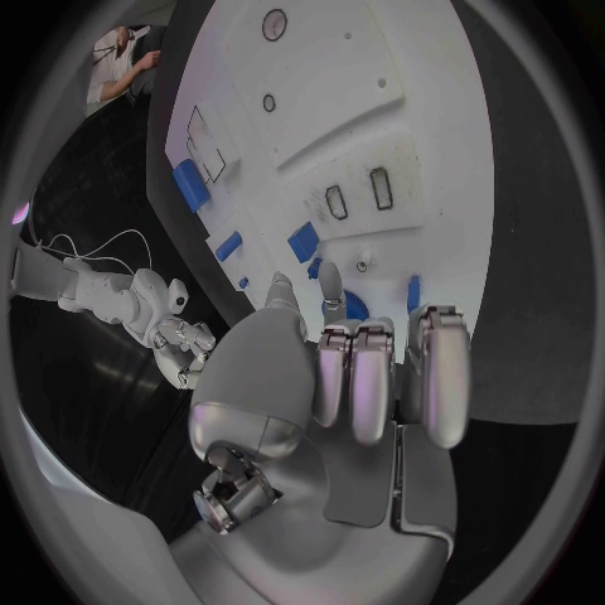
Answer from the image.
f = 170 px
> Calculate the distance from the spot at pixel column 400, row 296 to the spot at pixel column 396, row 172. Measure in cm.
About 9.3 cm.
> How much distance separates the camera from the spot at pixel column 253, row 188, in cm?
It's roughly 16.5 cm from the lens.
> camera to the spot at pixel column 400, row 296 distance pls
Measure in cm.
14.9 cm.
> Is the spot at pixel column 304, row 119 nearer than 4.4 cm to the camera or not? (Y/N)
N
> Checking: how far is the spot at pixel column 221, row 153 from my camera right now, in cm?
About 13.3 cm from the camera.
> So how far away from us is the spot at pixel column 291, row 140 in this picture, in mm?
Roughly 107 mm from the viewpoint.
